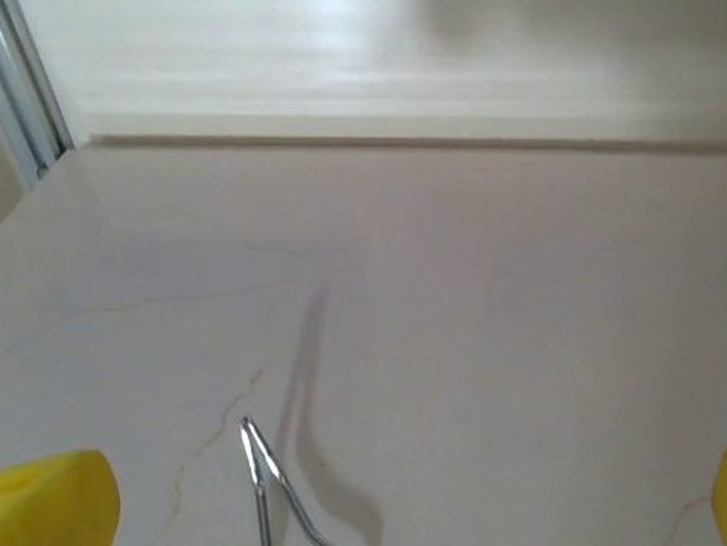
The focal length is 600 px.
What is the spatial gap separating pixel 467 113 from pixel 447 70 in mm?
41

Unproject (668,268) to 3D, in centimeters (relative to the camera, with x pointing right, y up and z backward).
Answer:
(19.4, 0.3, -36.6)

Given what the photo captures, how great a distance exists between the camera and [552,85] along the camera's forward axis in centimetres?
47.2

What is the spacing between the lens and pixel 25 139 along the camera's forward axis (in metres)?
0.504

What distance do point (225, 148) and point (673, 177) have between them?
1.179 ft

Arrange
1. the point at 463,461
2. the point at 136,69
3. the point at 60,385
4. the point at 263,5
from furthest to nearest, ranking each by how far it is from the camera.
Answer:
the point at 136,69
the point at 263,5
the point at 60,385
the point at 463,461

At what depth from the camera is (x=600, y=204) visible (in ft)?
1.376

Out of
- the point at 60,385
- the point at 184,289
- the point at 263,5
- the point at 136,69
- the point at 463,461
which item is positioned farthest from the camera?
the point at 136,69

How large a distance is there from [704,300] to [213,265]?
0.995 feet

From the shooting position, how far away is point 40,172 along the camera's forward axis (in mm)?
520

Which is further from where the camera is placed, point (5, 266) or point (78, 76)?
point (78, 76)

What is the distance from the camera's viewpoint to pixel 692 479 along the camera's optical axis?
261mm

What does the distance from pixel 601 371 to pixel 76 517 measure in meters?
0.276

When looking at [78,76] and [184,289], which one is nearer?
[184,289]

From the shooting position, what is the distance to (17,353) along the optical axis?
0.339 meters

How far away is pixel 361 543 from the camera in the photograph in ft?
0.824

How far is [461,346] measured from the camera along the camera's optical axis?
0.327m

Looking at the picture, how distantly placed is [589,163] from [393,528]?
33.0 centimetres

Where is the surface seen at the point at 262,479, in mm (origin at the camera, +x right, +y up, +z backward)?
(-45, -93, -274)

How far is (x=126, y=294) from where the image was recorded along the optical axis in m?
0.371

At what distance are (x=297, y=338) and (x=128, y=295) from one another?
11.2 centimetres

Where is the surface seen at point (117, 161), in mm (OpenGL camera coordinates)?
(-196, 89, -488)
